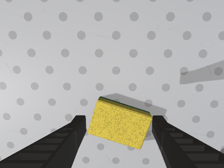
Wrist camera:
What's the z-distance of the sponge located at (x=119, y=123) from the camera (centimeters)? 21.5 cm.
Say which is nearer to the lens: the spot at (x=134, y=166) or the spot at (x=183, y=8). The spot at (x=183, y=8).
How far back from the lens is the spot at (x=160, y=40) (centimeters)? 21.4 cm.
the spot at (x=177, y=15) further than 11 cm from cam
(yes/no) Yes.
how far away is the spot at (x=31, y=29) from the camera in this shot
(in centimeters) 22.5 cm.
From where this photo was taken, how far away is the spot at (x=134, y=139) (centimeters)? 21.8 cm.
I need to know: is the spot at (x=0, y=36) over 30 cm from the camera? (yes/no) No.
